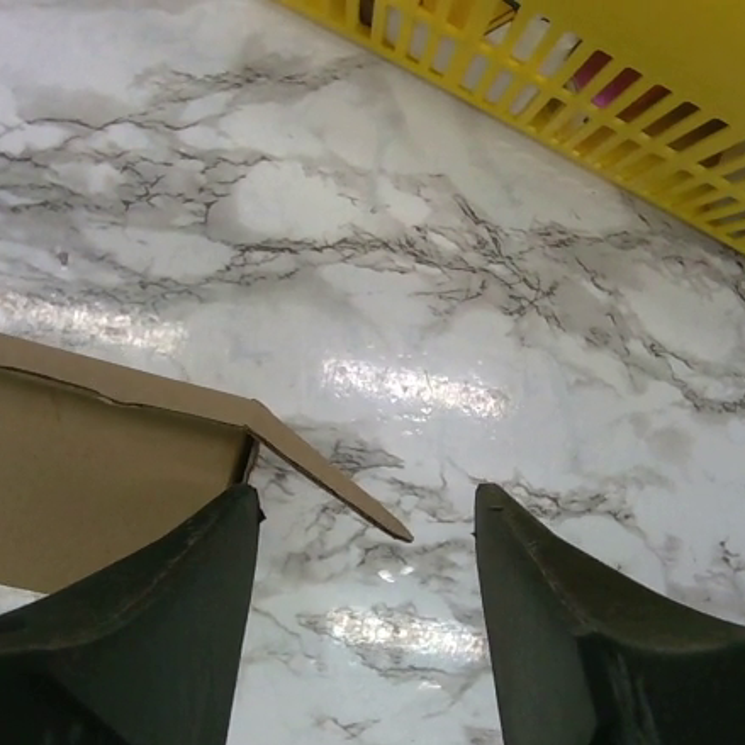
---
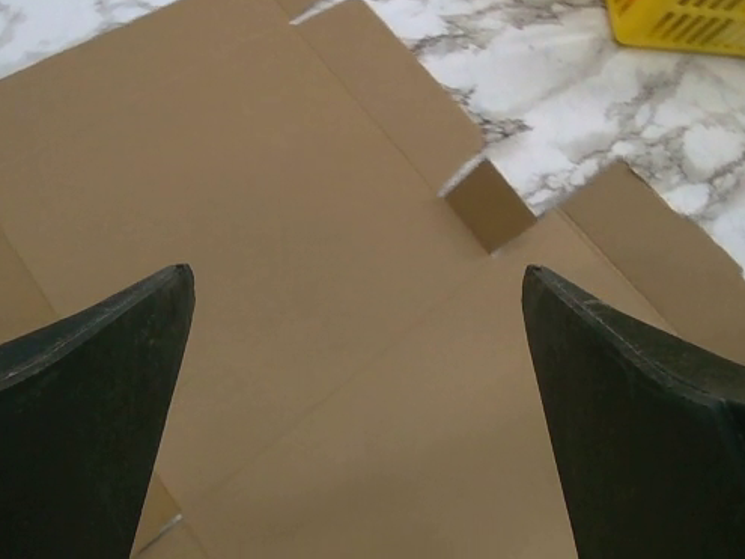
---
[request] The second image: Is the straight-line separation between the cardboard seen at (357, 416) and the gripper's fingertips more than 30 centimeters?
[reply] No
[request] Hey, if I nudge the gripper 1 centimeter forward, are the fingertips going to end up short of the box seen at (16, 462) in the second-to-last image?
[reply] Yes
